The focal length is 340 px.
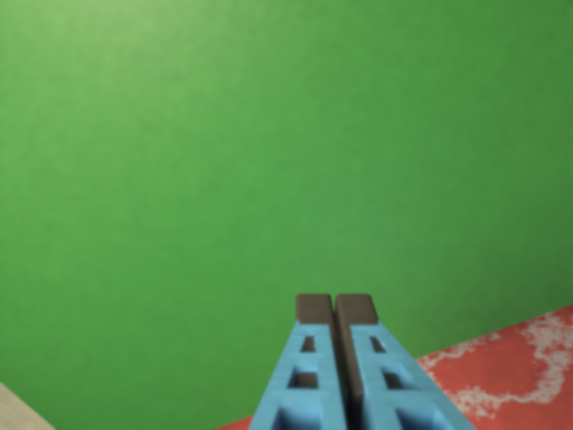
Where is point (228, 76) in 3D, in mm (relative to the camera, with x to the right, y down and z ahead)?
(-43, -102, 254)

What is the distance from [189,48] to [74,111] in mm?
105

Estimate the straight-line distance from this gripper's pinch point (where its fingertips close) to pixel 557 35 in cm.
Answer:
27.8

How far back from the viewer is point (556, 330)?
547mm

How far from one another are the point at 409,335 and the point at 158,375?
274 millimetres

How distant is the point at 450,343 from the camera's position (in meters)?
0.35

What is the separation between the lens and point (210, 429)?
1.357 feet

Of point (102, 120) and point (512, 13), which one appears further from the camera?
point (102, 120)

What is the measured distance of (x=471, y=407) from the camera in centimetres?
51.3

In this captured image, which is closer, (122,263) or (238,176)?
(238,176)

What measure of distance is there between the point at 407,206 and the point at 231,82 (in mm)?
175

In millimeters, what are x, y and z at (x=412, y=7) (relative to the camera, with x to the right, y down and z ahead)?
(86, -141, 234)

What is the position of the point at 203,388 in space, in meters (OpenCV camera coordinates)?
(-0.094, 0.194, 0.386)

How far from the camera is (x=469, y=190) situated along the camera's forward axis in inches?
11.24

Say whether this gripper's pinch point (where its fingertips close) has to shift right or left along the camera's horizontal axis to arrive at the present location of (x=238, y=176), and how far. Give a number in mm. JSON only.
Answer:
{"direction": "left", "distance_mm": 51}

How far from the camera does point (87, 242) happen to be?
31.3cm

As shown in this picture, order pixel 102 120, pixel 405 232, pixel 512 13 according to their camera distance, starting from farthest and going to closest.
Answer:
1. pixel 405 232
2. pixel 102 120
3. pixel 512 13

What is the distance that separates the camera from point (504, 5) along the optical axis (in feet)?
0.76

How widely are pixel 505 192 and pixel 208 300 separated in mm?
283

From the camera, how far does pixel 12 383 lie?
0.39 meters

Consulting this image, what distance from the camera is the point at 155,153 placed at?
279 millimetres

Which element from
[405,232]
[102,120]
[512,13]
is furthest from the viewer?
[405,232]

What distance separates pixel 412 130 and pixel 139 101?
212 mm

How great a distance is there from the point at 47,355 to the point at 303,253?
304mm

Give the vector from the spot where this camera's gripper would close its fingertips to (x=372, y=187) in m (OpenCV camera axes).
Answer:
(0.060, -0.051, 0.197)

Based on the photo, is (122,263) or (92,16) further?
(122,263)
